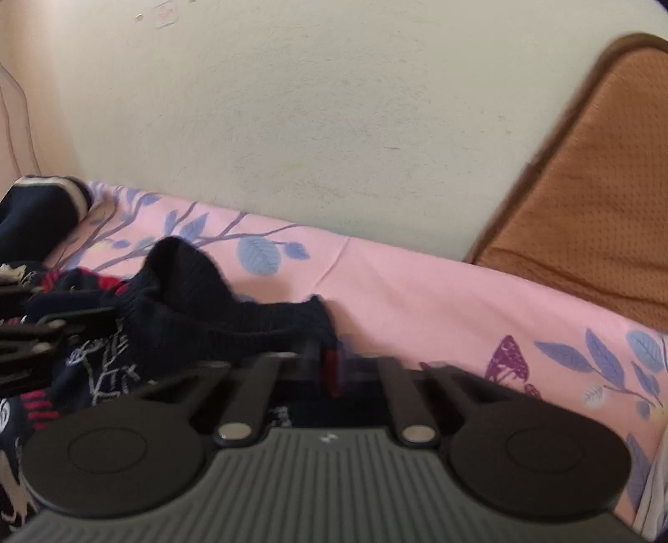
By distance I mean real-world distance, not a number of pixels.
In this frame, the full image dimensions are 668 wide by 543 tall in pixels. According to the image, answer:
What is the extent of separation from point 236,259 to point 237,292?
3.6 centimetres

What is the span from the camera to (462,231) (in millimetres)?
186

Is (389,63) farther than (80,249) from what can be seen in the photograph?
No

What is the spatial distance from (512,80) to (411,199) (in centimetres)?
10.1

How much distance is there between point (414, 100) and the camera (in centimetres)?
14.6

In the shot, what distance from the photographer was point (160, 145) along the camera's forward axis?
258 mm

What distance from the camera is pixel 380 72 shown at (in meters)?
0.143

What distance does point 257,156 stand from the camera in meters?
0.221

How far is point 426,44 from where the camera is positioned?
120 millimetres

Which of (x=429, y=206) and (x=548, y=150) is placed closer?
(x=548, y=150)

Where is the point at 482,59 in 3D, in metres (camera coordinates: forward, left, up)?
(0.112, -0.082, 0.115)

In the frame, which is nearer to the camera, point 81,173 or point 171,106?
point 171,106

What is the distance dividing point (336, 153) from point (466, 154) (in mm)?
83

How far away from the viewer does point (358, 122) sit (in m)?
0.170

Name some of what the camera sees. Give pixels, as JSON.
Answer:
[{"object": "brown cushion", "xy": [606, 188]}]

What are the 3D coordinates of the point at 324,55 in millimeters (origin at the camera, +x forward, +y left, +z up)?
(148, -1, 135)

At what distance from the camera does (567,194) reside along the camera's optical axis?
131 mm

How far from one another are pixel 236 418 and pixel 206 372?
0.073ft
